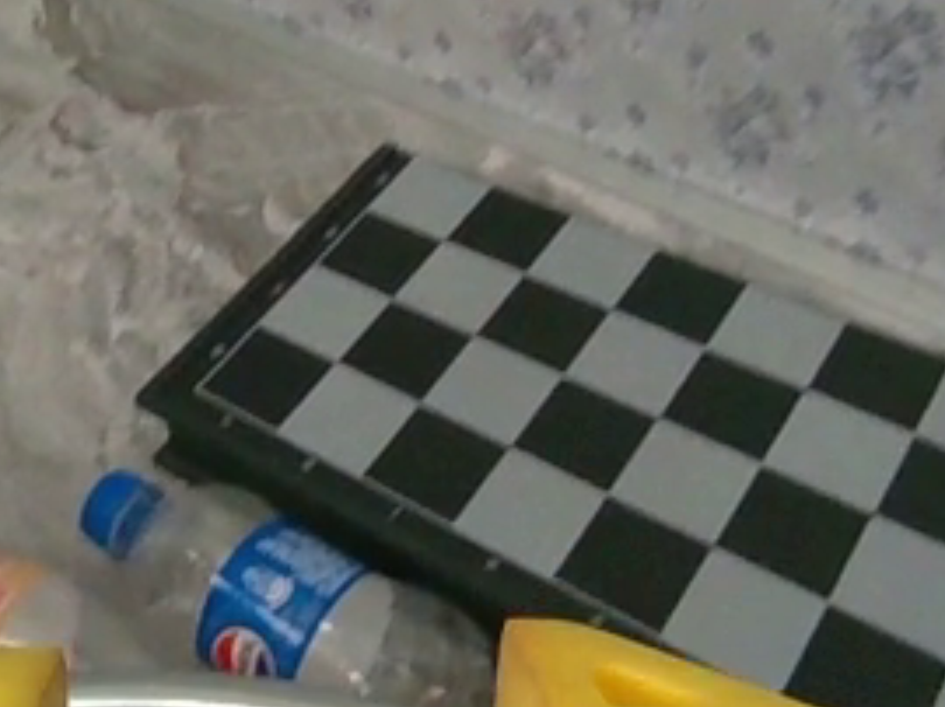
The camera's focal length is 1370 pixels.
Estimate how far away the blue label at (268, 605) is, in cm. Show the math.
Actual size ≈ 3.9 cm
Edges: (218, 571), (313, 636)
Apparent size = √((313 − 218)² + (636 − 571)²) = 115 px
Distance = focal length × actual size / apparent size = 1370 × 3.9 / 115 = 46.5 cm
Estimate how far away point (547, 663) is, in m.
0.084
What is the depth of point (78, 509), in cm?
56.0
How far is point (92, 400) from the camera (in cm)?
60.2
